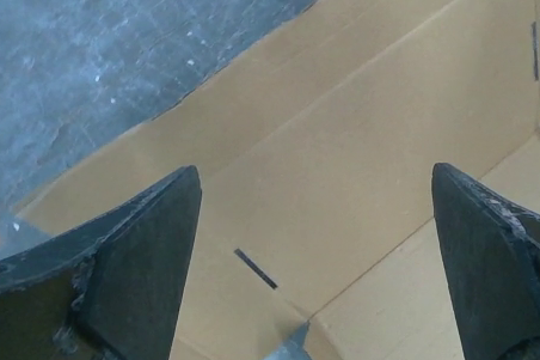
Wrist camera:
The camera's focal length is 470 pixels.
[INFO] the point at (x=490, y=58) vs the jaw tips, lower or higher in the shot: higher
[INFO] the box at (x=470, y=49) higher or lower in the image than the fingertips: higher
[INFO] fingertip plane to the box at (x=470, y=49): 6 inches
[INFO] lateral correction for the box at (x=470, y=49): right
